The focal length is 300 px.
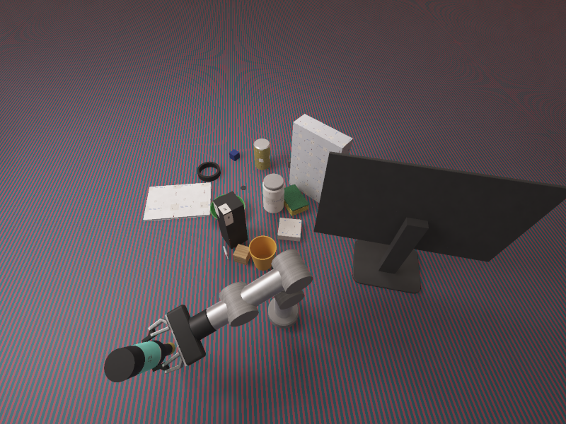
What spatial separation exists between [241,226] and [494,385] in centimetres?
84.3

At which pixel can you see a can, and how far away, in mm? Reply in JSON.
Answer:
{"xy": [262, 154], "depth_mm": 1206}

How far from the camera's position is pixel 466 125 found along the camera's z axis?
1.512 meters

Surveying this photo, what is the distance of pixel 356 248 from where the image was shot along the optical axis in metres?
1.047

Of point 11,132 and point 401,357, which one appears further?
point 11,132

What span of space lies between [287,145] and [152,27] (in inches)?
60.86

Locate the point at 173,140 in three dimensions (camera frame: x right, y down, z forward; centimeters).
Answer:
(-50.6, -33.2, 138.3)

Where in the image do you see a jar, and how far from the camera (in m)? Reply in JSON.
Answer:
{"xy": [273, 193], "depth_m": 1.044}

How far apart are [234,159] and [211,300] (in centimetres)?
62.6

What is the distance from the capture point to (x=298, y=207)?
1.118m

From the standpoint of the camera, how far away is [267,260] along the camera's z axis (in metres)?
0.924

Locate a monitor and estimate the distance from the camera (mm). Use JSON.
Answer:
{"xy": [419, 205], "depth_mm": 754}

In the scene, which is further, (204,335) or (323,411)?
(323,411)

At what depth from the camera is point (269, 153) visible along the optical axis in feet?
4.023

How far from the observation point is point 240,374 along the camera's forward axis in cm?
80.9

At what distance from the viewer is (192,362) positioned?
665mm

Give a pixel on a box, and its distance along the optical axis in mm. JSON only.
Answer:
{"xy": [231, 219], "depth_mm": 921}

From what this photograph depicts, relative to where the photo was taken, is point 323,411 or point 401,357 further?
point 401,357

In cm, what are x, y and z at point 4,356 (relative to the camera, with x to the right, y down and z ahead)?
(-76.4, 39.7, 82.1)

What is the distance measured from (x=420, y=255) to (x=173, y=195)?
0.944 meters

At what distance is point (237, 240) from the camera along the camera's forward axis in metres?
1.026
